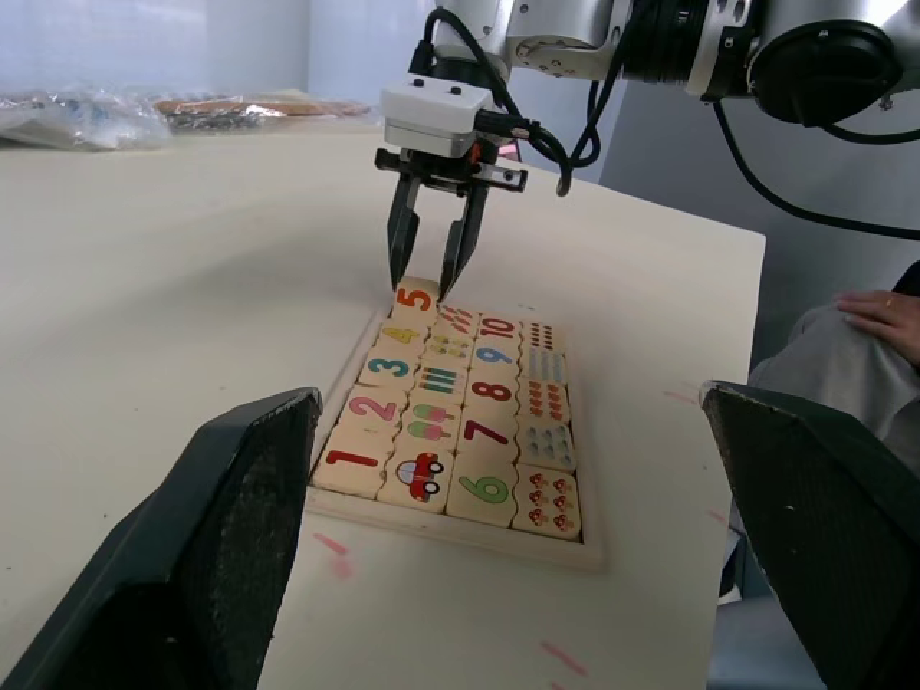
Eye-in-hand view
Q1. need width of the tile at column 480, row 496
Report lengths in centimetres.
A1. 2.6 centimetres.

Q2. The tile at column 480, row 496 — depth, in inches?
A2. 9.2 inches.

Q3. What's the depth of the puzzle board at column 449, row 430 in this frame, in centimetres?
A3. 26.6 centimetres.

